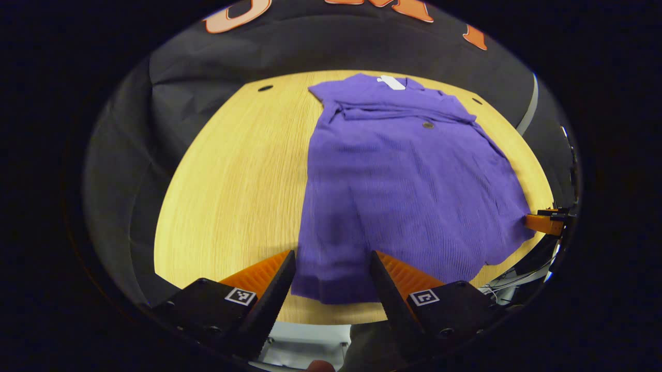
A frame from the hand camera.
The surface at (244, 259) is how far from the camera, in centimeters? Roughly 17 cm.
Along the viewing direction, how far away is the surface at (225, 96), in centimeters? Roughly 54 cm from the viewpoint.
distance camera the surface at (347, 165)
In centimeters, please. Roughly 23 cm.
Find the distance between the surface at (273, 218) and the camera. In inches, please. Looks like 8 in.
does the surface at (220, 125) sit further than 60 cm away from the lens no
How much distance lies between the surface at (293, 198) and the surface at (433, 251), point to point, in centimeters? I get 19 cm.
